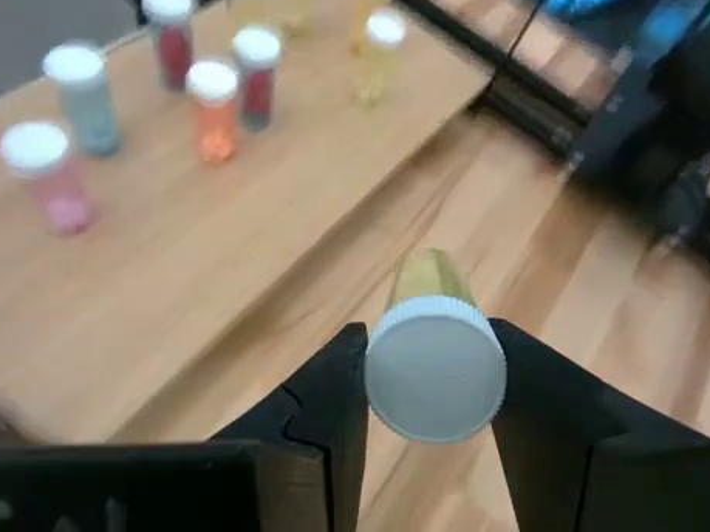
Which direction should the bottle near [33, 147] be pushed, away from the camera or toward the camera, so it ends up the same distance from the lens as the white cap near [435, 356]?
Toward the camera.
With y pointing up, when moving the mouse from the white cap near [435, 356] to the bottle near [33, 147], is the vertical offset positive or negative?
Positive.
In the camera image, which side of the bottle near [33, 147], left or right, is the one nearer the gripper?
Right.
In the camera image, which one lacks the other on its left side: the bottle near [33, 147] or the white cap near [435, 356]?
The bottle.
Does a band rising from the image's bottom edge touch the bottle near [33, 147] before it touches the white cap near [435, 356]?
No.
